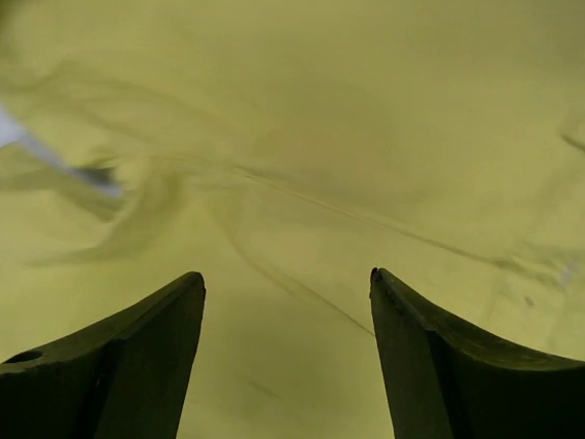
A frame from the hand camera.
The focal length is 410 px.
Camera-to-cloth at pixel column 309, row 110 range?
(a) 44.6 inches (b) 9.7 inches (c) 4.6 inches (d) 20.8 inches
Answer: (b)
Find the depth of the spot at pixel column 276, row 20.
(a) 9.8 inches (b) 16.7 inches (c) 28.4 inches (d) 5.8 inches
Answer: (a)
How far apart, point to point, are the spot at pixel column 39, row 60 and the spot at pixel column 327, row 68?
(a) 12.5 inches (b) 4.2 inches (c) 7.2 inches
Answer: (c)
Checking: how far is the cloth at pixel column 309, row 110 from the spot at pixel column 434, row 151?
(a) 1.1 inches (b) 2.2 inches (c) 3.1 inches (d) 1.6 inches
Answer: (c)
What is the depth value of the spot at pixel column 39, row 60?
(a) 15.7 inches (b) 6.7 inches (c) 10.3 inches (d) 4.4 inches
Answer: (c)
